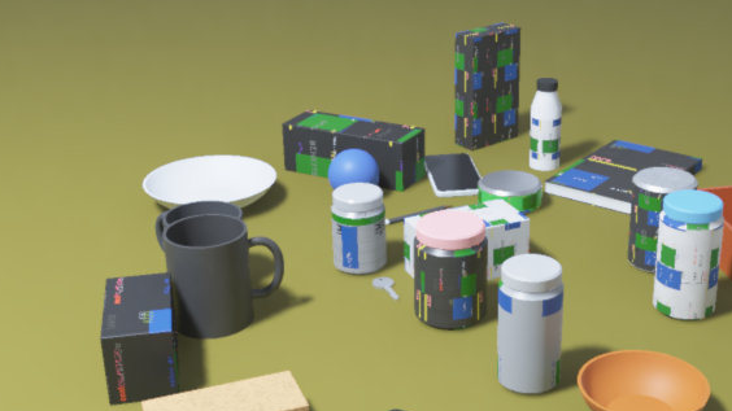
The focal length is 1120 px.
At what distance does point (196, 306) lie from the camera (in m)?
1.180

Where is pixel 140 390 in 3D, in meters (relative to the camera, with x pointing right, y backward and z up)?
(-0.214, -1.082, -0.177)

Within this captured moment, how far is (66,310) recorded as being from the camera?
1264mm

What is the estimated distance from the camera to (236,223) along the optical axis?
1.219m

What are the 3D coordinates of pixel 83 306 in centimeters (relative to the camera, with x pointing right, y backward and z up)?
(-31.4, -127.2, -11.3)

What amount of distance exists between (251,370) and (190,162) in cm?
52.8

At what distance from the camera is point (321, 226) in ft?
4.767

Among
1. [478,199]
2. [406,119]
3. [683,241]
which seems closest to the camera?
[683,241]

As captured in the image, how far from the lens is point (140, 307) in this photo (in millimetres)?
1106

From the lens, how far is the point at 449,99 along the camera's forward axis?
193.0 centimetres

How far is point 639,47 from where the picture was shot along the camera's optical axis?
2.208m

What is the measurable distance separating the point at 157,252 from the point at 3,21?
1.328m

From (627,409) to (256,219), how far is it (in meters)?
0.613

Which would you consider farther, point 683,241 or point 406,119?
point 406,119

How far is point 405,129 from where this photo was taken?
5.168 ft

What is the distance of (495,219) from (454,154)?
1.240ft

